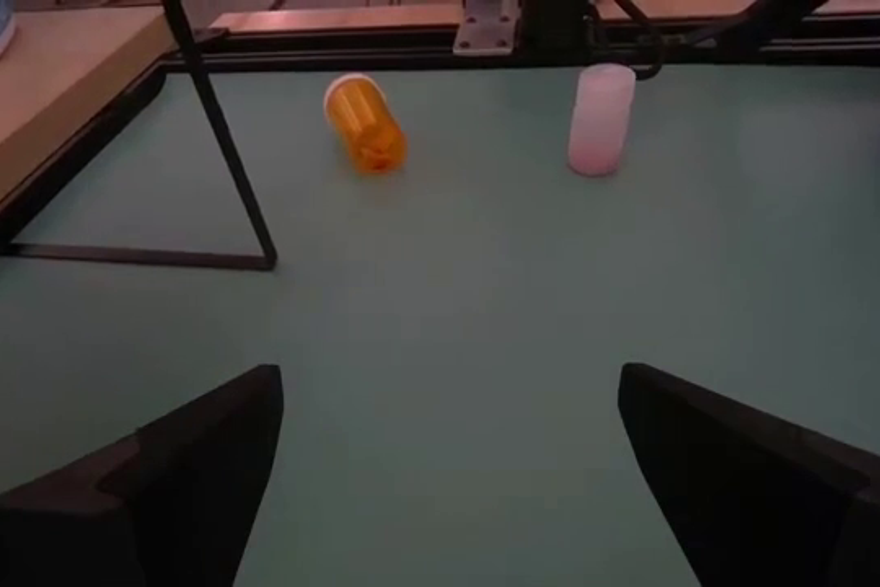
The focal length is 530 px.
### After a left-right mirror of this image, would the upright white bottle at (x=602, y=119) sit in the left or right half?
(A) right
(B) left
(B)

### From the wrist camera's view, which side of the upright white bottle at (x=602, y=119) faces toward the gripper: right or left?
(A) right
(B) left
(B)

